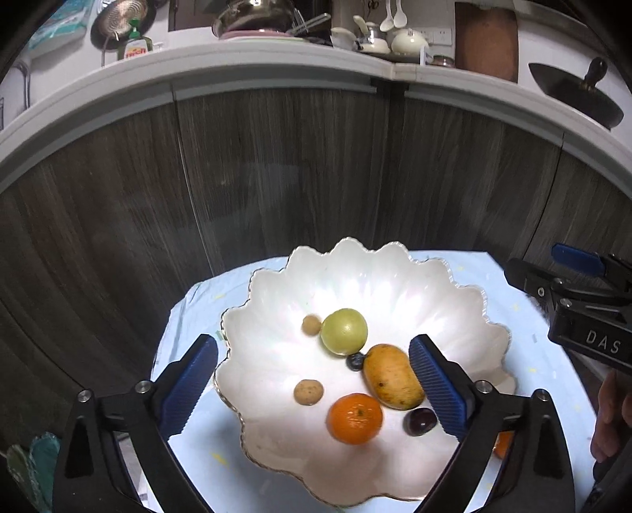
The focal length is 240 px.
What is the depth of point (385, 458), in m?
0.156
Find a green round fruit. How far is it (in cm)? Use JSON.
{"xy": [344, 330], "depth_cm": 22.4}
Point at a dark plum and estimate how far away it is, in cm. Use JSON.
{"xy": [420, 421], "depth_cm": 16.5}
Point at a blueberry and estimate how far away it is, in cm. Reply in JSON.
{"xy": [356, 361], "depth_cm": 22.9}
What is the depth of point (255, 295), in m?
0.242
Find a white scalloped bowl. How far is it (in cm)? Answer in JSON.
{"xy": [273, 276], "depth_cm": 26.1}
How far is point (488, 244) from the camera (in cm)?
40.3
